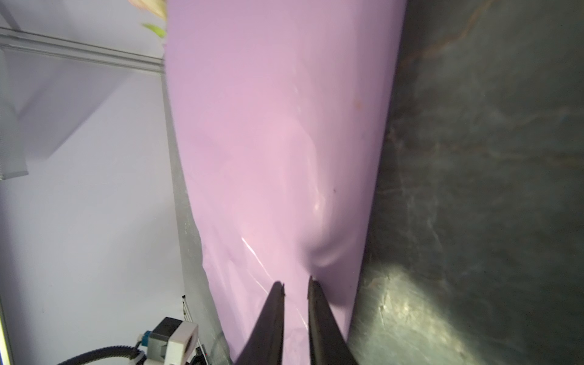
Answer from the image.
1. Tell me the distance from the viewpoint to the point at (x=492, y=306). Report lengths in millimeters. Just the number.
68
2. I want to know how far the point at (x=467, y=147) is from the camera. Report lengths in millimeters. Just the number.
69
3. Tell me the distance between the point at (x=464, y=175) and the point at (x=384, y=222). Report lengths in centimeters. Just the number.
3.6
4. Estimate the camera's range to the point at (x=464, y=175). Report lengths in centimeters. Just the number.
7.0
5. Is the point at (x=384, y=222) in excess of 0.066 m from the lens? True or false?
True
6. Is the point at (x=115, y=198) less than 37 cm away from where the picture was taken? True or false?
False
